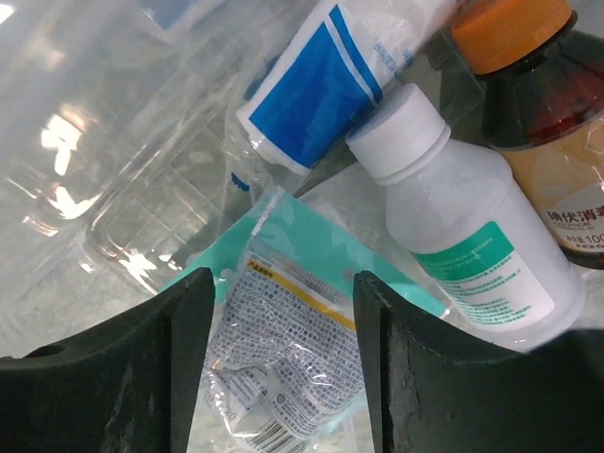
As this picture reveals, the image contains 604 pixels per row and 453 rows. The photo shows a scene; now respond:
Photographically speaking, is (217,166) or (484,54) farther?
(217,166)

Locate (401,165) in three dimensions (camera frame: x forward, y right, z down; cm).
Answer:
(13.3, 3.3, -2.0)

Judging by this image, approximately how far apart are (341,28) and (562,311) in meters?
0.123

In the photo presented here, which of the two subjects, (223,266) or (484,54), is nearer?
(484,54)

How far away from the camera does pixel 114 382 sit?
0.233 ft

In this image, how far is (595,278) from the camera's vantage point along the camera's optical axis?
0.190 m

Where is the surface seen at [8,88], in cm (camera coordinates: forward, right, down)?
(14.8, -10.9, -5.1)

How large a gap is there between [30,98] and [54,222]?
5.1cm

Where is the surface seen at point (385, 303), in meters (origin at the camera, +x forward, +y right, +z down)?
(0.104, 0.022, 0.020)

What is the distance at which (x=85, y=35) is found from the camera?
0.142 meters

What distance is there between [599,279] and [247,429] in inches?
6.87

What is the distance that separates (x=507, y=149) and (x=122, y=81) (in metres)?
0.138

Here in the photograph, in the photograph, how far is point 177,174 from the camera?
16.4 centimetres

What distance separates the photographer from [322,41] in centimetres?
12.3

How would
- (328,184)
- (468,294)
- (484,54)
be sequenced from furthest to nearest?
(328,184) → (468,294) → (484,54)

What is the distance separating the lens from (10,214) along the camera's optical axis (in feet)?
0.555

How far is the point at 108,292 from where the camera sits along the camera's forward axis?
186mm

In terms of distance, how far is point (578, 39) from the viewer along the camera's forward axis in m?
0.118

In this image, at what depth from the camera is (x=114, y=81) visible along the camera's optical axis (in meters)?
0.148

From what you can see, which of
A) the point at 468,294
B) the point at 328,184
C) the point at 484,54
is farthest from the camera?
the point at 328,184

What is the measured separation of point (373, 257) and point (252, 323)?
53 mm

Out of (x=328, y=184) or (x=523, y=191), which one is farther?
(x=328, y=184)

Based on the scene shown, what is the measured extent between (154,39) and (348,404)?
0.512 ft
